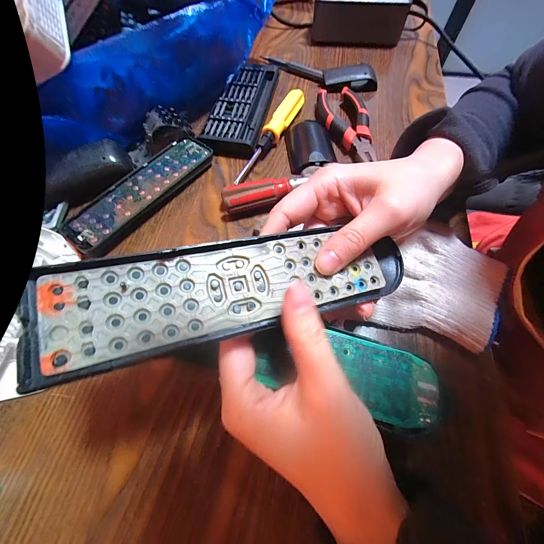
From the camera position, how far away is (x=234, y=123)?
0.28 metres

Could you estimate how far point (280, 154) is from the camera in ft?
0.92

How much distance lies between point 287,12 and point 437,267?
49.4 centimetres

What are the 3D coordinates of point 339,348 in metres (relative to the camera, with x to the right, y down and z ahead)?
(0.040, 0.045, 0.152)

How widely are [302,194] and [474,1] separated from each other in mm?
1804

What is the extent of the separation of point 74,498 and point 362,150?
1.170 ft

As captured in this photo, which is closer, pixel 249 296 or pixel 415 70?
pixel 249 296

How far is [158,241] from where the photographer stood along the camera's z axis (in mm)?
234

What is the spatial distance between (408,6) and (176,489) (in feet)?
1.85

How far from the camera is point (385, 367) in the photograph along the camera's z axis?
0.15 metres

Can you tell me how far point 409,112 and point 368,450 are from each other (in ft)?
1.20

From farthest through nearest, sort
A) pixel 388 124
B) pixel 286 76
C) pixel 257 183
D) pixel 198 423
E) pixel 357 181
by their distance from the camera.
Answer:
pixel 286 76 > pixel 388 124 > pixel 257 183 > pixel 198 423 > pixel 357 181

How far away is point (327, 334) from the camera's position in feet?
0.51

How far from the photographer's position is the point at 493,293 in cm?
19.3

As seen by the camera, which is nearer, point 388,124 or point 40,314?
point 40,314

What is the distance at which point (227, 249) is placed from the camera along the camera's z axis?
13.6 centimetres

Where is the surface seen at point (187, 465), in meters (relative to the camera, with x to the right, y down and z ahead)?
(-0.052, 0.119, 0.158)

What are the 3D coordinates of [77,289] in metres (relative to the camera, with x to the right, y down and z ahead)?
(-0.084, 0.007, 0.110)

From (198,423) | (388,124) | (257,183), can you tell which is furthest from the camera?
(388,124)

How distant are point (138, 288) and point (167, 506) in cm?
13.2

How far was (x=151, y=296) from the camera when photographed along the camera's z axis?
0.12 meters

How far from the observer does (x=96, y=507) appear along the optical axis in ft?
0.49

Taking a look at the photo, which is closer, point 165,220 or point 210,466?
point 210,466
